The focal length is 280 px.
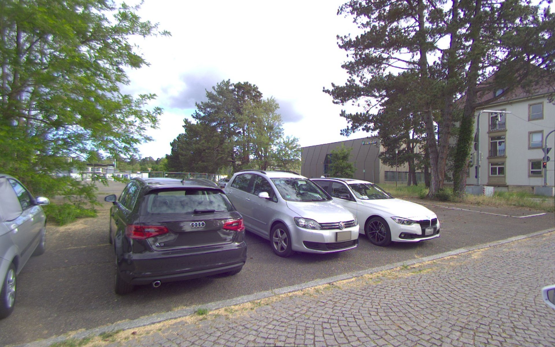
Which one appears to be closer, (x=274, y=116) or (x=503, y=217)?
(x=503, y=217)

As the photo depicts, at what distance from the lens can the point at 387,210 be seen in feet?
21.3

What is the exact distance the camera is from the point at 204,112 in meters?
50.6

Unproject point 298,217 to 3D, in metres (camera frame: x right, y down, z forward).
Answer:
(0.34, 0.72, 5.16)

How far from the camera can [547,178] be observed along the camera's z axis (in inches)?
1384

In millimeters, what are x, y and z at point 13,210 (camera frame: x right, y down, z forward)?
(-3414, 426, 3652)

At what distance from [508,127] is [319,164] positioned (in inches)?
1598

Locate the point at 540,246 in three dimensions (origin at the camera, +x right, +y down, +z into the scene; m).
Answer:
(6.16, 1.61, 6.73)

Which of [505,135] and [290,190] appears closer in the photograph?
[290,190]

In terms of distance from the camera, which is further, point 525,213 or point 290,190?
point 525,213

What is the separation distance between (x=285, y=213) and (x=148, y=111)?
811 centimetres

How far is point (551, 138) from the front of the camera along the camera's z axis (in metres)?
34.9

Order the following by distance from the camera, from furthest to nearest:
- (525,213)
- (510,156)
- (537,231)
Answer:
(510,156)
(525,213)
(537,231)

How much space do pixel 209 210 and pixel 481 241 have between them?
23.4 ft

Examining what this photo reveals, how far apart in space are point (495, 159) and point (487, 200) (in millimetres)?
29889

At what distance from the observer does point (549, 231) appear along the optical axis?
891 centimetres

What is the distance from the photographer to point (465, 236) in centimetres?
771

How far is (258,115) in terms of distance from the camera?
144ft

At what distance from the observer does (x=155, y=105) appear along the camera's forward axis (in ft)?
35.4

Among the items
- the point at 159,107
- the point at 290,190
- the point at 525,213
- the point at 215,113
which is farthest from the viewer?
the point at 215,113

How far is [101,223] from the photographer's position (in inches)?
304

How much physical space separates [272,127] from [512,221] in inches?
1475

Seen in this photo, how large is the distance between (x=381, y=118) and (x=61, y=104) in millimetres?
14568
